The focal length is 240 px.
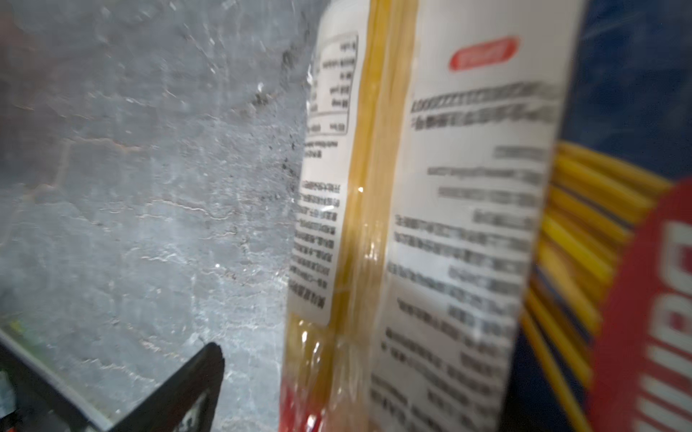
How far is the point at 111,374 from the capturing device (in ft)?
0.593

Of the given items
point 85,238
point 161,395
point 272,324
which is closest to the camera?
point 161,395

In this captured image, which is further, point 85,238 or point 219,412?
point 85,238

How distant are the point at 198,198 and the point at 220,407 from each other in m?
0.121

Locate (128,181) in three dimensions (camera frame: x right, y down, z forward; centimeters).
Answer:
(-13.6, -2.2, 16.3)

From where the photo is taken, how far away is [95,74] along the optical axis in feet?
0.549

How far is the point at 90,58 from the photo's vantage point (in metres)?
0.168

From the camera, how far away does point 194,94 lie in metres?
0.141

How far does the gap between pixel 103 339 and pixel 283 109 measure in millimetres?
209

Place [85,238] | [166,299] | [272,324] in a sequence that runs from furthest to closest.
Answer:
[85,238] → [166,299] → [272,324]

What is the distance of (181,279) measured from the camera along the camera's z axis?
153 millimetres

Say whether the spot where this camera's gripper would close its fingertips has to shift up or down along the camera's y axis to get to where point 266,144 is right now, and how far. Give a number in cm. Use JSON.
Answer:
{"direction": "up", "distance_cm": 8.6}

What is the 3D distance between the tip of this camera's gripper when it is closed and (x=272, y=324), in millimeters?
51

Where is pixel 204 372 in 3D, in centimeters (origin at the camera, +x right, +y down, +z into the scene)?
(-4.1, 4.8, 7.9)

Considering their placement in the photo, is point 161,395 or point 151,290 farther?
point 151,290

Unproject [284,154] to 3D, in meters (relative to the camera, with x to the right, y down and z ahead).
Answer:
(-0.024, -0.030, 0.125)

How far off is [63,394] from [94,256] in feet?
0.401

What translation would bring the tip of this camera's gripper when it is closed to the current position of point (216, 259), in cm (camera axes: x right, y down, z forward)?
(-6.7, -2.7, 4.9)

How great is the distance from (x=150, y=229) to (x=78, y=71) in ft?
0.403

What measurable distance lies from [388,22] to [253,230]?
0.106m

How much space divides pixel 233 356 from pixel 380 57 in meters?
0.159

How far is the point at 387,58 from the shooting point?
7.3 cm

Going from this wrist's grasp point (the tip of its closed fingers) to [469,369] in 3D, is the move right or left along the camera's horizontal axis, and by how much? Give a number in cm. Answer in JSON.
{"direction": "right", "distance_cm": 3.5}

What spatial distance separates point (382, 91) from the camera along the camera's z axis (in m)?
0.074

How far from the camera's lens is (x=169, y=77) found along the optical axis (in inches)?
5.77

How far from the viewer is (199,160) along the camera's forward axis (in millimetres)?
143
